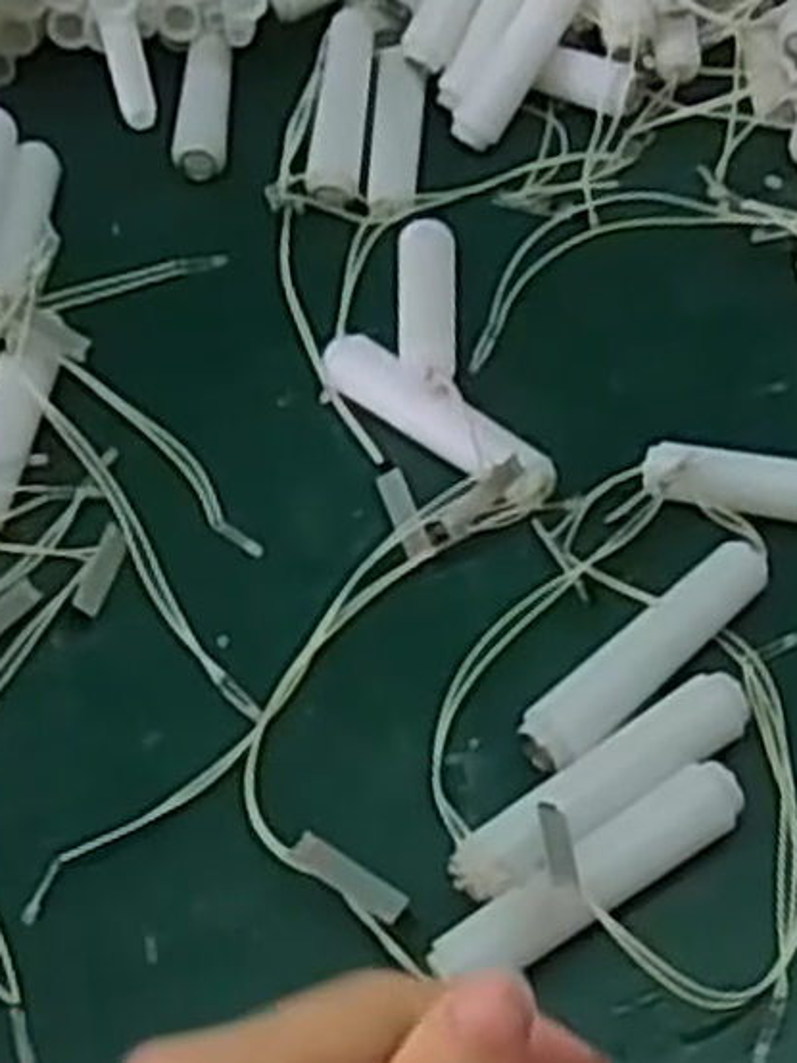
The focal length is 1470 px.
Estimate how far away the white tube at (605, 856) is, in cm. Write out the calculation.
Endpoints: (439, 975), (735, 776)
Physical span ~ 9.0 cm
Span in pixels = sqrt((735 - 439)**2 + (975 - 776)**2) = 357 px
Distance = focal length * physical span / span in pixels = 1470 * 9.0 / 357 = 37.1 cm
